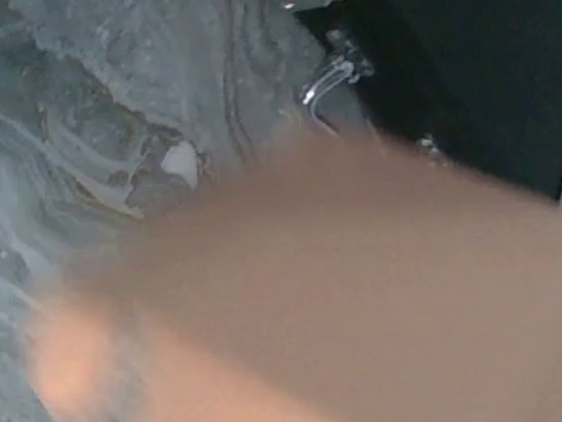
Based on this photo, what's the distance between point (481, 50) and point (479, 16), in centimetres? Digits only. 1.8
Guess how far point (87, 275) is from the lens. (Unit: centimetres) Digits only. 30.5
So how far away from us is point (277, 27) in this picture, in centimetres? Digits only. 38.1
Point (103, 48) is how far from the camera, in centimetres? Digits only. 30.9
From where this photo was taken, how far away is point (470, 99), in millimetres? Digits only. 398
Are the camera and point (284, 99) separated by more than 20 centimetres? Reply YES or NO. YES
